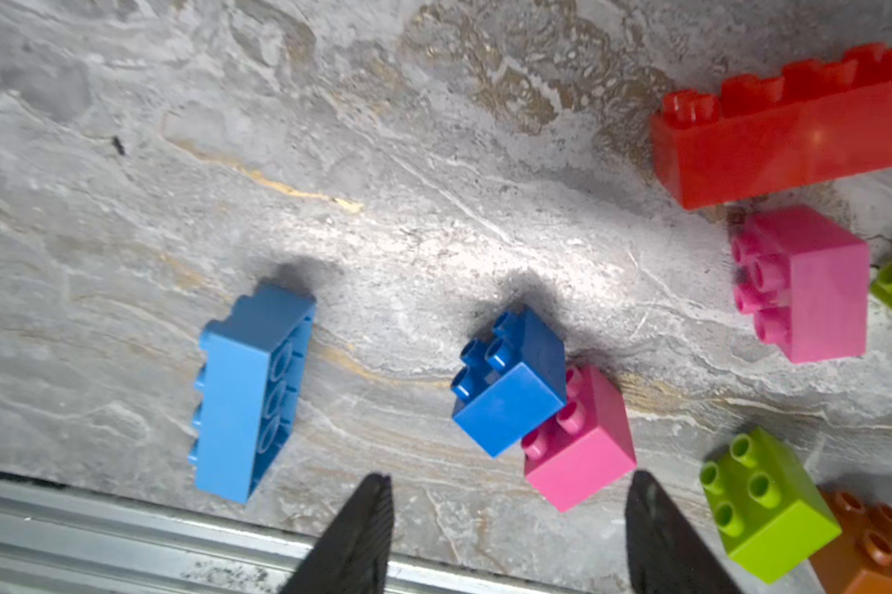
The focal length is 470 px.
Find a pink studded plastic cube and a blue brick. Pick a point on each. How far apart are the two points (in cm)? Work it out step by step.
Pink studded plastic cube: at (803, 291), depth ≈ 12.3 cm
Blue brick: at (256, 343), depth ≈ 14.4 cm
Difference in the image plane ≈ 15.6 cm
Depth difference = 14.4 - 12.3 = 2.1 cm
Straight-line distance = sqrt(difference in the image plane^2 + depth difference^2) = sqrt(15.6^2 + 2.1^2) = 15.7 cm
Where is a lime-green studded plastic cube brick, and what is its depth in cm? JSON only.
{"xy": [775, 520], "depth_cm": 14.9}
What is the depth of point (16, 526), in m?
0.21
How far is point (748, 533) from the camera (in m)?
0.15
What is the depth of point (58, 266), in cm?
17.2
